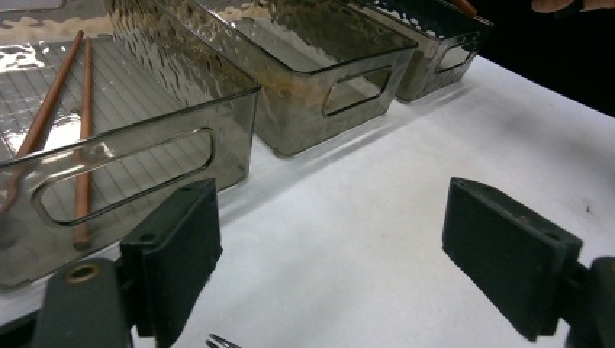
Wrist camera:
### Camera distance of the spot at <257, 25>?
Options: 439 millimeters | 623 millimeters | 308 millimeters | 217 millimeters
439 millimeters

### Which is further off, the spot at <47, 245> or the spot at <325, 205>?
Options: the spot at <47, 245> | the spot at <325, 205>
the spot at <325, 205>

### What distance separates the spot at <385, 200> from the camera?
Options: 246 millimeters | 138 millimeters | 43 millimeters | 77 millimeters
246 millimeters

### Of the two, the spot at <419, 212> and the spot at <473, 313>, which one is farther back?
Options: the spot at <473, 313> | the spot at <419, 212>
the spot at <419, 212>

